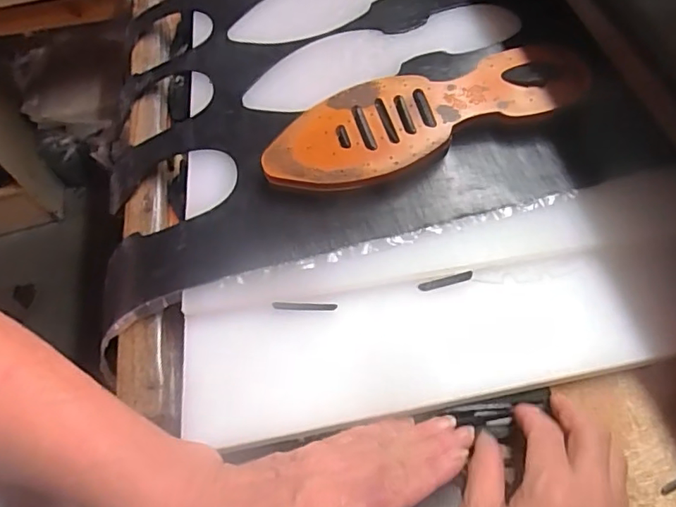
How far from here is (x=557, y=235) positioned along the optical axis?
0.396 m

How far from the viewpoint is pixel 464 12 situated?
0.533 m

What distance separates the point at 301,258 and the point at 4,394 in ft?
0.643

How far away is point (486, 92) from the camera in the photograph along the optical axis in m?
0.437

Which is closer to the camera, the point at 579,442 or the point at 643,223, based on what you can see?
the point at 579,442

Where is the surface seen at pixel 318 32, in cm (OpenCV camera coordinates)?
(-1.9, -23.1, 53.2)

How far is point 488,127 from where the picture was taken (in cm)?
43.7

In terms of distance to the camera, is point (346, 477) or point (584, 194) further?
point (584, 194)

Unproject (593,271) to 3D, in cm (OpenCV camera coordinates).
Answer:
(19.8, 1.3, 39.0)

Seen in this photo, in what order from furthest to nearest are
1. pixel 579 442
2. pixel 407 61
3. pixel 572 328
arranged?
pixel 407 61
pixel 572 328
pixel 579 442

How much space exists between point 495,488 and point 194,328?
0.238 meters

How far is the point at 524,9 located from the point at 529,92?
140 millimetres

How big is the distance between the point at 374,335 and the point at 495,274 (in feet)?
0.340

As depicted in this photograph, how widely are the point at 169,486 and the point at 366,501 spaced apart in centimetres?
10.9

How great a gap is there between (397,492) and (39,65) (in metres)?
1.803

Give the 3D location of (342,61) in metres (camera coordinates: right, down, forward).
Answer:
(0.005, -0.197, 0.522)

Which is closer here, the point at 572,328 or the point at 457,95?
the point at 572,328

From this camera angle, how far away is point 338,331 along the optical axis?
0.405 metres

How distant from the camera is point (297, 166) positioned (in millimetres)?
422

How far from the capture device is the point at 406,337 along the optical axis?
400mm

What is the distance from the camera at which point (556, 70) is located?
42.9 centimetres

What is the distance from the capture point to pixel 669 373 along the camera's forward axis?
365mm

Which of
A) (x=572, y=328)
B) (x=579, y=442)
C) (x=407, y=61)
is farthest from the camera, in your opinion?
(x=407, y=61)
